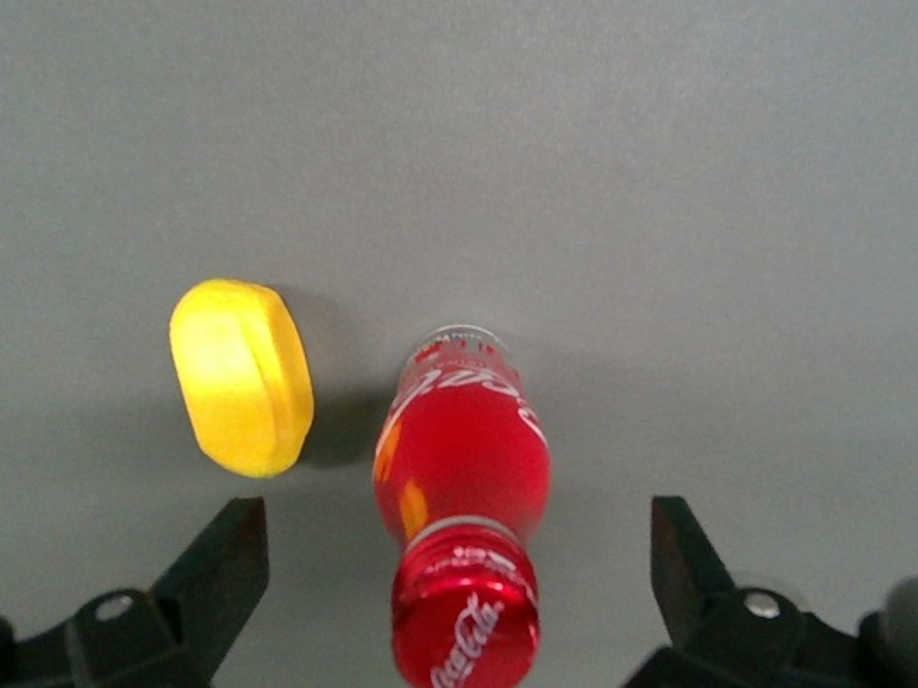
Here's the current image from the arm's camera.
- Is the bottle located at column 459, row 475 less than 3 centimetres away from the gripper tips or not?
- yep
